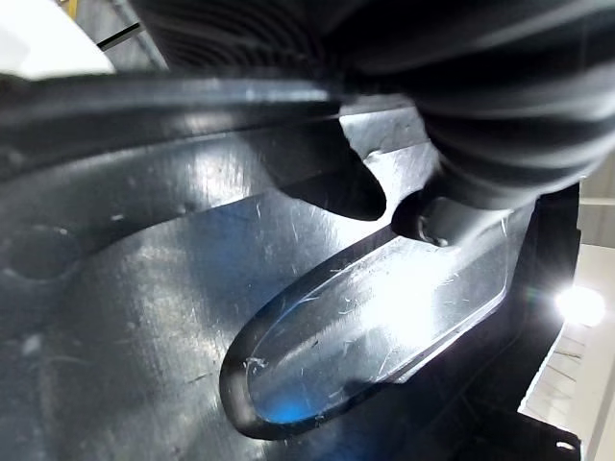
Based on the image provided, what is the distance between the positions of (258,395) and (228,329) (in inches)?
1.33

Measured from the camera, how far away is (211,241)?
0.069 m

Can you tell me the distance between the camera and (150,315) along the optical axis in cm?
11.6

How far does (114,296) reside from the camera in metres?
0.065

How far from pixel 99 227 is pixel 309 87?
0.060 m

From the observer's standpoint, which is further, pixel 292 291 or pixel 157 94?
pixel 292 291

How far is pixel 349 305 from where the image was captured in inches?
5.46

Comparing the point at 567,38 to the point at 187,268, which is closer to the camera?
the point at 567,38

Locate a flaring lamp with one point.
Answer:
(577,305)

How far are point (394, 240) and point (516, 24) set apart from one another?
72mm

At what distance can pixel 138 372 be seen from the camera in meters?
0.127

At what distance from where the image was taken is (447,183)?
6.4 cm

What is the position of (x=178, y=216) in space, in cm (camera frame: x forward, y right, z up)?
(7.2, -3.5, 0.6)

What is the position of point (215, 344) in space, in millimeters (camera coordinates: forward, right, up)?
(108, -38, -39)

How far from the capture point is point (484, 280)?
0.183m

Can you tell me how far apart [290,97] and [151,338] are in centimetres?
11.7

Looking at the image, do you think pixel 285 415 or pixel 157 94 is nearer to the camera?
pixel 157 94

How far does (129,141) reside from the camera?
0.069 m
